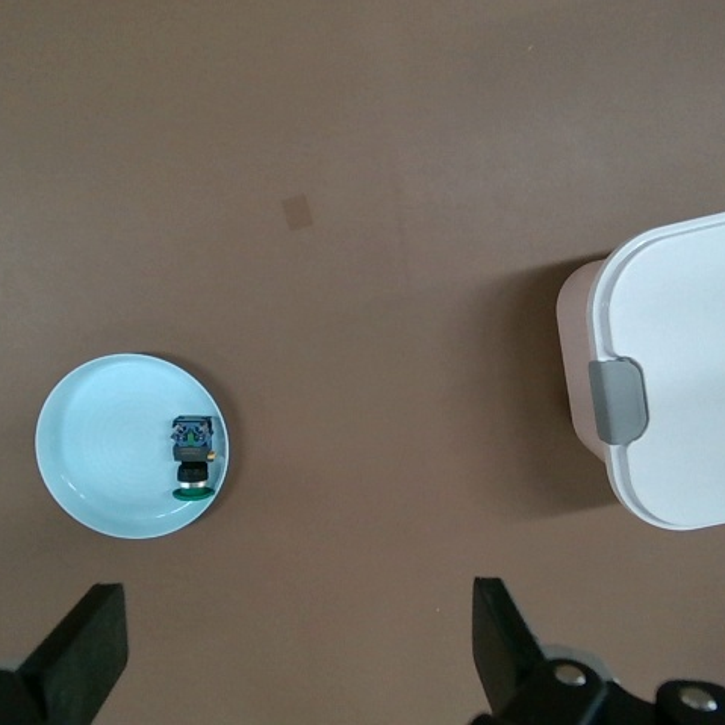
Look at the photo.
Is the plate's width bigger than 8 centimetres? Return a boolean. True
